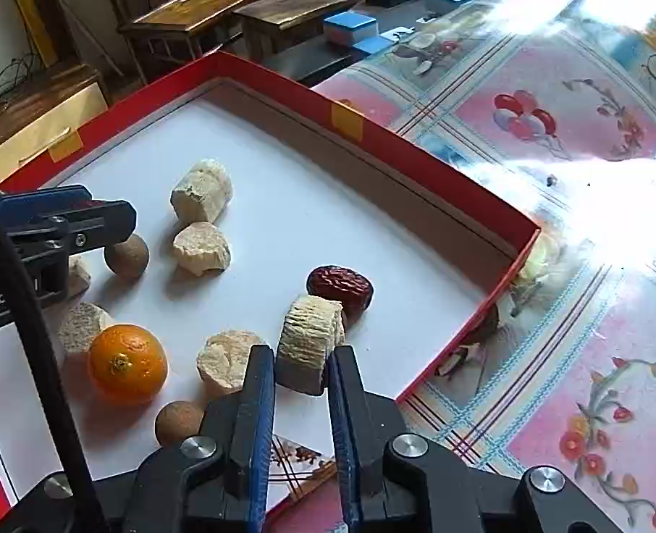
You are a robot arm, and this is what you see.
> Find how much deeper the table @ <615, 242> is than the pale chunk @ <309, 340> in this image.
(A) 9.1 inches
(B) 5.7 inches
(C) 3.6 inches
C
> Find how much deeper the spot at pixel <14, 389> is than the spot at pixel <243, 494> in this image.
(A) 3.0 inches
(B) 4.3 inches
B
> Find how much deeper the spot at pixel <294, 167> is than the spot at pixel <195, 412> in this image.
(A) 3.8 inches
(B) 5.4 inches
A
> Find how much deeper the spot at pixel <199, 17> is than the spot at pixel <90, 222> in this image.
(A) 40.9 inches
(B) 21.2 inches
A
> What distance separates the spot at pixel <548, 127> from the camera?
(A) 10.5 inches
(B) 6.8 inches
A
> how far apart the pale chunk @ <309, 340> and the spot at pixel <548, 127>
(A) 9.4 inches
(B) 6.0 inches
A
